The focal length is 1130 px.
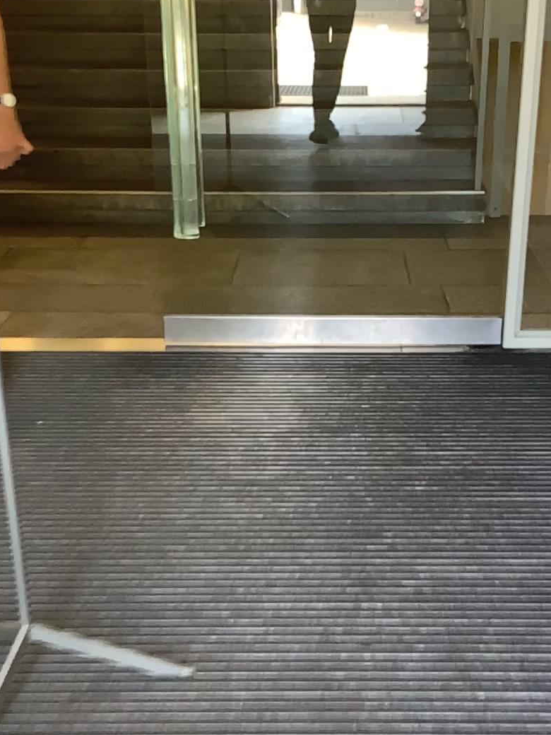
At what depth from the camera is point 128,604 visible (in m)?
2.56

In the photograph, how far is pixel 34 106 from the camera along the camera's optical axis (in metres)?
4.75

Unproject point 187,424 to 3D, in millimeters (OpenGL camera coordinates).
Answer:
(-271, -176, -3504)

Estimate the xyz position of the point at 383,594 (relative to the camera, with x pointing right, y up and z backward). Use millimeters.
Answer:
(249, -521, -2583)

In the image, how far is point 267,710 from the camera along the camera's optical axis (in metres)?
2.21

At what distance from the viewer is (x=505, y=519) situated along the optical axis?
9.48ft

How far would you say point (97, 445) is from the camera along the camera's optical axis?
11.0 ft

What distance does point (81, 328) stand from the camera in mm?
4272

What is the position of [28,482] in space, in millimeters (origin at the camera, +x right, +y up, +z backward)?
(-675, -316, -3126)

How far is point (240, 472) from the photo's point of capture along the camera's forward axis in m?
3.18

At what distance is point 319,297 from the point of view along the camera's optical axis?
14.7 ft

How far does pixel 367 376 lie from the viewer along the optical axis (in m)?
3.84
